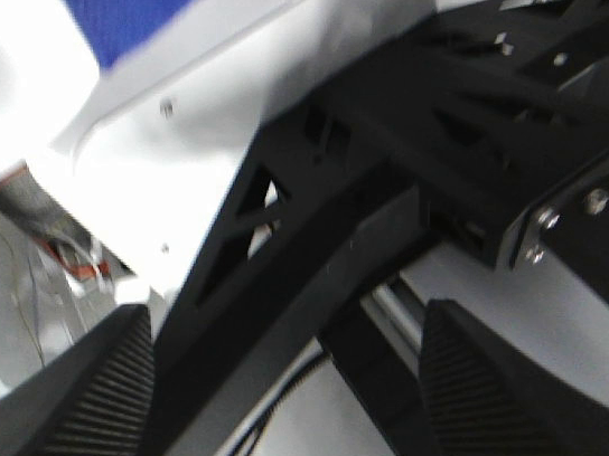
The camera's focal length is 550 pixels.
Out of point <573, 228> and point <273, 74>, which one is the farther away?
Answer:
point <273, 74>
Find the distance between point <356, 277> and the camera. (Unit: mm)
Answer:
328
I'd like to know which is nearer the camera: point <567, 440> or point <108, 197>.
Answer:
point <567, 440>
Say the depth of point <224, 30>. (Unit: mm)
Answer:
344
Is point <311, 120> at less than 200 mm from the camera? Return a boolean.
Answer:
false
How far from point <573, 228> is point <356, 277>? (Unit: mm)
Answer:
117
